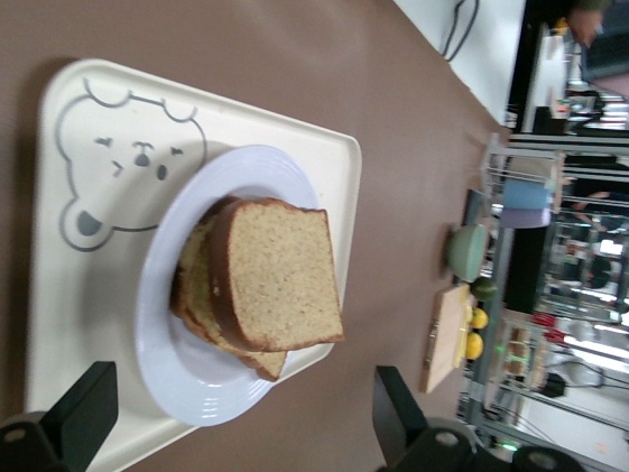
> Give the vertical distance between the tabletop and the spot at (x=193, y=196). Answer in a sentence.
Its height is 3.3 centimeters.
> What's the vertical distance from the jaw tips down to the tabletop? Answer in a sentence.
The drop is 14.8 centimeters.
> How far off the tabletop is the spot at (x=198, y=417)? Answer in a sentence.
Its height is 3.1 centimeters.
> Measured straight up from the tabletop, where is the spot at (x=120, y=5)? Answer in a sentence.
It's 0.0 centimeters up.
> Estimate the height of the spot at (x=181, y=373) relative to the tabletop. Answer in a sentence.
Its height is 2.5 centimeters.
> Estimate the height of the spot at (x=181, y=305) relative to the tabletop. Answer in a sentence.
Its height is 2.2 centimeters.
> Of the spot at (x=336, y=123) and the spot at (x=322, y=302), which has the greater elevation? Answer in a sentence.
It's the spot at (x=322, y=302).
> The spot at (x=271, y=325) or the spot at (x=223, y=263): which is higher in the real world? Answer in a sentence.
The spot at (x=271, y=325) is higher.
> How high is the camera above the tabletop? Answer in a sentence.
It's 24.2 centimeters up.
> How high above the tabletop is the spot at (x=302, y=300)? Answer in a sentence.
Its height is 7.6 centimeters.
